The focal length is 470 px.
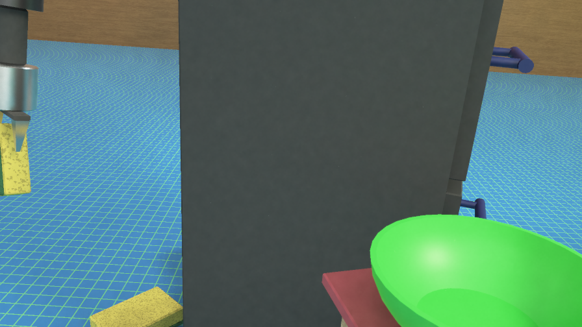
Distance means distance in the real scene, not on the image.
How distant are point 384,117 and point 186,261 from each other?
22.4 centimetres

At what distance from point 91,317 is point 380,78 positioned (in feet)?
1.681

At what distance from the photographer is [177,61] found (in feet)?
9.065

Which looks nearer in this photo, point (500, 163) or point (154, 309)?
point (154, 309)

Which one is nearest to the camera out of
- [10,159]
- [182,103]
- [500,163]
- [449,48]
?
[449,48]

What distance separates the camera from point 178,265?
2.626 feet

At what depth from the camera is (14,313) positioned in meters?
0.661

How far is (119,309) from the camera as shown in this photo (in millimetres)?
642

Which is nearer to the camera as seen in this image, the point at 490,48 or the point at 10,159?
the point at 490,48

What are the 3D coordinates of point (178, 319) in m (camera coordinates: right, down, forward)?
(-0.155, 0.215, 0.654)

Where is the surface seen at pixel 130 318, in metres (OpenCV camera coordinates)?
(-0.211, 0.205, 0.626)

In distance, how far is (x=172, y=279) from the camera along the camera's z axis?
29.91 inches

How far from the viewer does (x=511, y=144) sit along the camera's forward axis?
1618mm

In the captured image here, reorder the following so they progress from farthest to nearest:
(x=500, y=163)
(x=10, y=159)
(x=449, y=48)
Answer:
(x=500, y=163) → (x=10, y=159) → (x=449, y=48)

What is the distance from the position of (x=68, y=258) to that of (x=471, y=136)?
70.9cm

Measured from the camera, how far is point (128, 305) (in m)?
0.651

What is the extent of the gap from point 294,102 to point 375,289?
0.149 metres

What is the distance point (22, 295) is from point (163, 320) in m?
0.235

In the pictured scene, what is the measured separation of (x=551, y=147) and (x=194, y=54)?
1579 millimetres

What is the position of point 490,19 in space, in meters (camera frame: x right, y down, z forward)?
(0.125, -0.091, 0.298)

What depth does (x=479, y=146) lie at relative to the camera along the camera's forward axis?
1.564m

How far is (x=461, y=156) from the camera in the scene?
0.330 m
